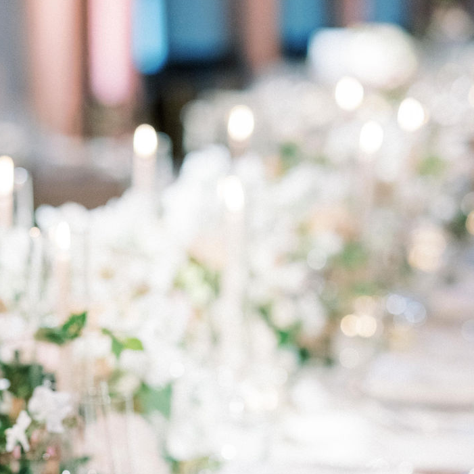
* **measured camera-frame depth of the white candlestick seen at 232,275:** 2549 millimetres
